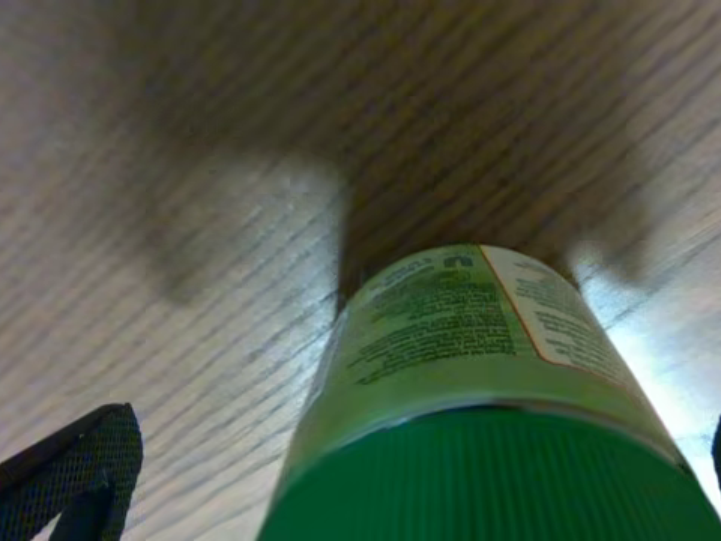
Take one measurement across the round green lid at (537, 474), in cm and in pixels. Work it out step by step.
Physical size ≈ 4.8 cm
Endpoints: (302, 474), (688, 474)
Apparent size = 688 - 302 = 386 px
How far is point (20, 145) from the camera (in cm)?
10.7
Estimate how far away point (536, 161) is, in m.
0.108
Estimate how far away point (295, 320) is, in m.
0.123
